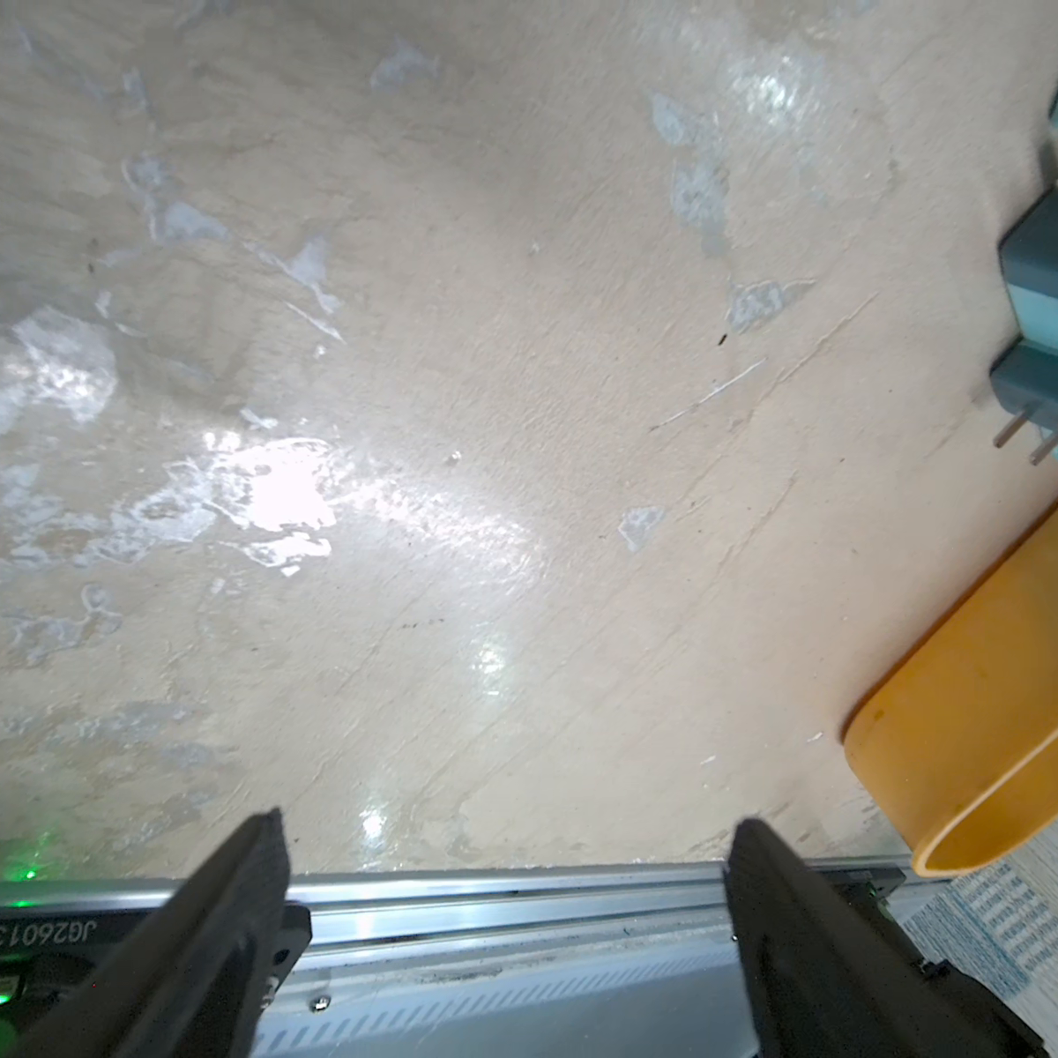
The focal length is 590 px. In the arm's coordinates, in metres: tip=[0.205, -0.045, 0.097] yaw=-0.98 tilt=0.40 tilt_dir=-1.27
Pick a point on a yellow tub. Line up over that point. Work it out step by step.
Yellow tub: pixel (978, 751)
Where the gripper would land: (403, 542)
Gap right in the picture ~ 0.255 m
Gap up in the picture ~ -0.154 m
Picture right, in the arm's axes = (cos(yaw), sin(yaw)) = (cos(-0.98), sin(-0.98)) = (0.557, -0.830)
Picture up, in the arm's axes = (-sin(yaw), cos(yaw)) = (0.830, 0.557)
Move = gap right * picture right + gap up * picture up = 0.255 * (0.557, -0.830) + (-0.154) * (0.830, 0.557) = (0.014, -0.297) m
Target = tip + move = (0.205, -0.045) + (0.014, -0.297) = (0.219, -0.342) m
Distance to move = sqrt(0.014**2 + (-0.297)**2) = 0.297 m
Lined up already (within 0.02 m)? 0.297 >= 0.02, so no
